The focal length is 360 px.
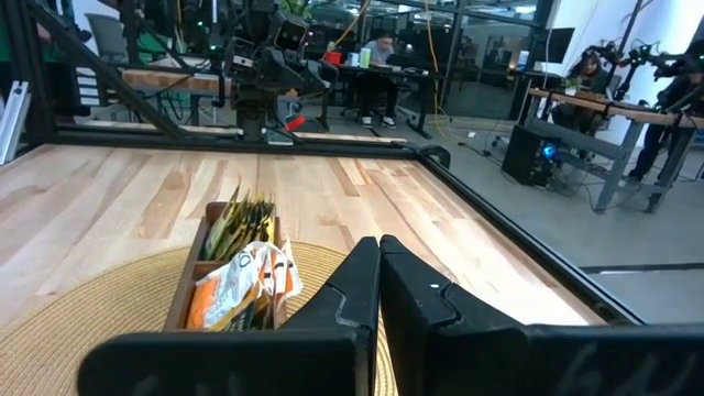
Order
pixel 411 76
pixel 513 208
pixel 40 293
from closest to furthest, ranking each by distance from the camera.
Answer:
1. pixel 40 293
2. pixel 513 208
3. pixel 411 76

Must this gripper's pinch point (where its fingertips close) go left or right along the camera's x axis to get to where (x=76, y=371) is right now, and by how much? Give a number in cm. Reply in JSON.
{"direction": "left", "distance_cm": 20.4}

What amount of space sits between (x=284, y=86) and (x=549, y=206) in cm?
291.4

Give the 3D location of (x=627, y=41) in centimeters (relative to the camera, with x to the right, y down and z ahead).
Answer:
(263.1, -146.7, 336.2)

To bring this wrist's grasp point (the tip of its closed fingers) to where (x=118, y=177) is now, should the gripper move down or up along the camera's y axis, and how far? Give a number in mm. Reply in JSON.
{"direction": "up", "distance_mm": 47}

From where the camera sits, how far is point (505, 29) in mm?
4360

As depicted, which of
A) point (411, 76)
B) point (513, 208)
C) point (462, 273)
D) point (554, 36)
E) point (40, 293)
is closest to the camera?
point (40, 293)

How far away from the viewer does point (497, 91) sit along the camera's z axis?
4615 millimetres

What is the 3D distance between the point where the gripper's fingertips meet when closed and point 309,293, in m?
0.265

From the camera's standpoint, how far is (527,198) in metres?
2.973

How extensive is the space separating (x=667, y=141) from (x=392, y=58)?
2774 mm

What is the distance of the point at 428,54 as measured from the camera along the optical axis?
4.422m

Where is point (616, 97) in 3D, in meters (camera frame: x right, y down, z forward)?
(2.396, -0.886, 3.189)

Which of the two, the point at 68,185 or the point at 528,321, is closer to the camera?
the point at 528,321

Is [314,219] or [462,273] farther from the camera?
[314,219]

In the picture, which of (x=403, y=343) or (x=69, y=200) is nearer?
(x=403, y=343)

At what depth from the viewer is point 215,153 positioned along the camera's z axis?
0.694m

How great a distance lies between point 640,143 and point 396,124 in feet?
8.315

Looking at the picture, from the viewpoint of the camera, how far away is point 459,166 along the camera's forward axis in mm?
3504

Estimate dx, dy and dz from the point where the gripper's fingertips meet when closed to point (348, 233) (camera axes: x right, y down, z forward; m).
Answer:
(-0.014, 0.032, 0.371)

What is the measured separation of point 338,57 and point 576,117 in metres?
2.483

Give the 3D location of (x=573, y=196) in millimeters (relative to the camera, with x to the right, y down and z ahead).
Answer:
(1976, 4, 3146)

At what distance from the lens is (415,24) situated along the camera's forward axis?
429.9cm

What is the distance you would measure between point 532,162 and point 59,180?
3395 millimetres

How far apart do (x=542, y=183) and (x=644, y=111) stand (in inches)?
35.64

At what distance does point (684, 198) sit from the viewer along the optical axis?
340.1 centimetres

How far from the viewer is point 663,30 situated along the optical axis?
318.5 cm
